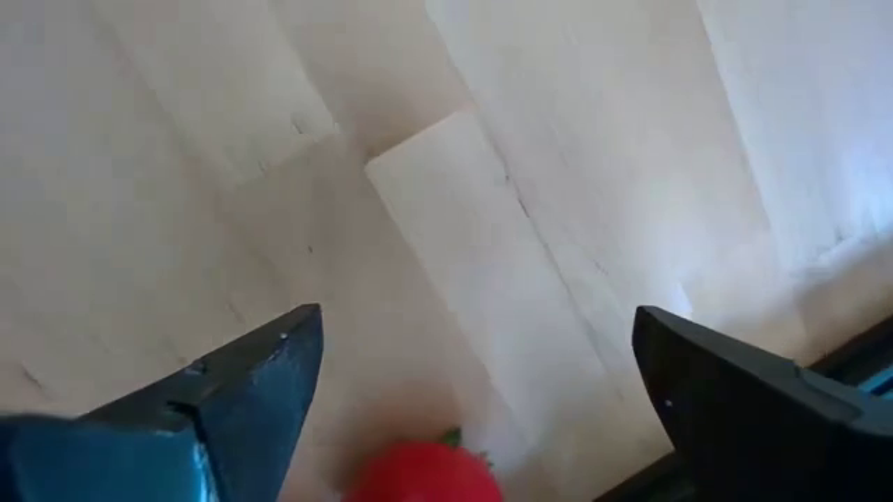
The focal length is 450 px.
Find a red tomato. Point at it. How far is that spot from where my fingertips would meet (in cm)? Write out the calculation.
Where the fingertips would meet: pixel (489, 327), depth ≈ 10.9 cm
Red tomato: pixel (423, 472), depth ≈ 15.9 cm
Forward = object depth - fingertip depth = 15.9 - 10.9 = 5.0 cm
Right of the fingertips ≈ -1.8 cm
Down from the fingertips ≈ 6.0 cm
Distance = sqrt(forward^2 + right^2 + down^2) = sqrt(5.0^2 + (-1.8)^2 + 6.0^2) = 8.0 cm
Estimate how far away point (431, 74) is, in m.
0.161
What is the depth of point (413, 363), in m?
0.182
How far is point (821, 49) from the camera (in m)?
0.177
